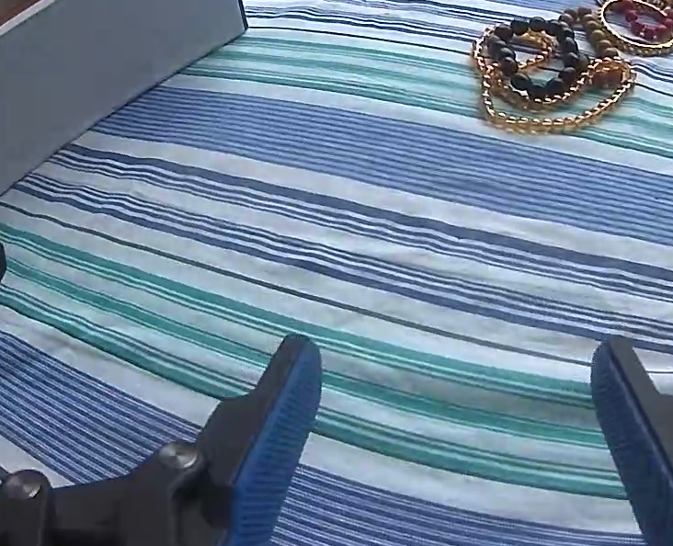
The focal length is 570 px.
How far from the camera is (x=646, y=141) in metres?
0.290

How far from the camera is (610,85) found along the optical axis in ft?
1.044

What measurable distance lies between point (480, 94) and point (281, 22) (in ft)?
0.559

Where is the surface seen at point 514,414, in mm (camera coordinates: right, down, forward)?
(71, 60, 223)

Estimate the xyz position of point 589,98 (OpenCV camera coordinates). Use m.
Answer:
(0.156, -0.108, 0.315)

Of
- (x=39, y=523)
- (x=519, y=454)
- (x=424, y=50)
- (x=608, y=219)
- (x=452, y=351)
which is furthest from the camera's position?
(x=424, y=50)

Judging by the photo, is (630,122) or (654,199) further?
(630,122)

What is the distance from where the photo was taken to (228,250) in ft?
0.955

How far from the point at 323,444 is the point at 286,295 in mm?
75

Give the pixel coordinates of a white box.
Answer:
[2, 74]

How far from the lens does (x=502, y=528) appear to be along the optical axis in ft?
0.652

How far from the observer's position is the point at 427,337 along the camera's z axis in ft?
0.816

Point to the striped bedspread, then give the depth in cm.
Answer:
(555, 221), 27.0 cm

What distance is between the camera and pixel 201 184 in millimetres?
320

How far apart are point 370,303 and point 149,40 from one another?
24.0 cm

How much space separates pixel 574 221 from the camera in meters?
0.268

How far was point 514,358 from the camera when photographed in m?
0.236

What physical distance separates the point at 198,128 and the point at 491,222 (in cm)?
19.3
